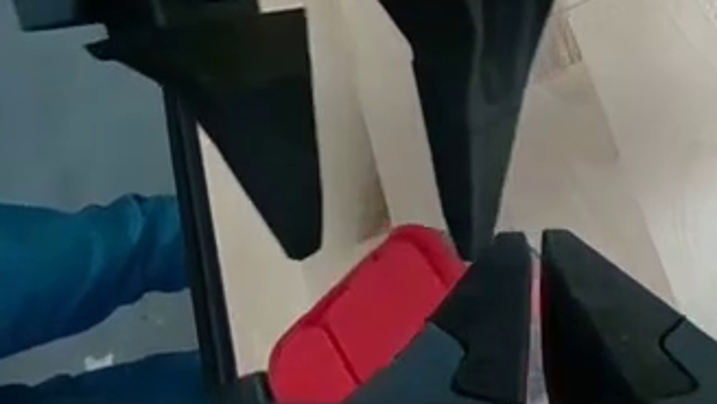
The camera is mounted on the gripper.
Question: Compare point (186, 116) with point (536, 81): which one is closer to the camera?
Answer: Out of point (186, 116) and point (536, 81), closest to the camera is point (536, 81).

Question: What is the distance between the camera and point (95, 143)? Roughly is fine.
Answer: From where the picture was taken, point (95, 143) is about 173 centimeters away.

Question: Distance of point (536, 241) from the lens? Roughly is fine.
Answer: The photo places point (536, 241) at a depth of 24 centimeters.

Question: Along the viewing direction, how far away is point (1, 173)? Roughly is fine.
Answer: Point (1, 173) has a depth from the camera of 193 centimeters.

